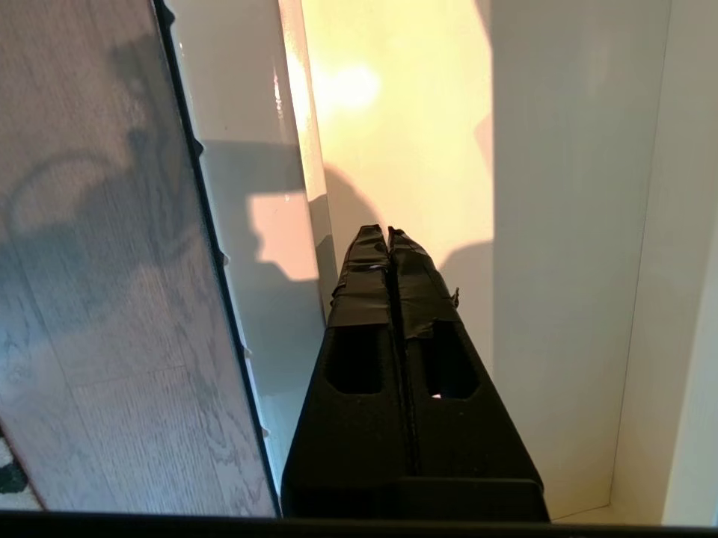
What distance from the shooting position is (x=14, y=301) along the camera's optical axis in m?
0.490

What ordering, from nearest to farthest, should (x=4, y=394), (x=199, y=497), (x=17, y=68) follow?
(x=17, y=68), (x=4, y=394), (x=199, y=497)

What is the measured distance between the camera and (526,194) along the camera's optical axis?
244mm

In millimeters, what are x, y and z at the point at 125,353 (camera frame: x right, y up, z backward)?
(-268, -97, -539)

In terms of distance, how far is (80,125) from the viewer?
44.9cm

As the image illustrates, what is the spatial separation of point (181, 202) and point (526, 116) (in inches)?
14.75

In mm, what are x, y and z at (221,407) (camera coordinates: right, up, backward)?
(-173, -173, -593)

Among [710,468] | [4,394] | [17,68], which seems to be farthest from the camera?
[4,394]

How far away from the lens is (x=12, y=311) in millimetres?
493

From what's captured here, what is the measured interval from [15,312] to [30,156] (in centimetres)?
16.9

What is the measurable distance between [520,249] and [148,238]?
39.6 cm

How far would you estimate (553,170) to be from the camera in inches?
9.55

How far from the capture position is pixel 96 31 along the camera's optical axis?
425mm

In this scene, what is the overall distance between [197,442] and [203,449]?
0.51 inches

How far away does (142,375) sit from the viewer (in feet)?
1.816

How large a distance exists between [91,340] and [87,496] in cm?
22.7

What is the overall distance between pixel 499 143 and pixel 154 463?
0.581 meters

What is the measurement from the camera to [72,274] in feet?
1.621

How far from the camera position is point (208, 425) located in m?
0.598

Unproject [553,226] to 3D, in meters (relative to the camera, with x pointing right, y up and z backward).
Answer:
(0.100, 0.022, -0.253)

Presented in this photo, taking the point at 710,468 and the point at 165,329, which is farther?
the point at 165,329

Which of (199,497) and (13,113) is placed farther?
(199,497)
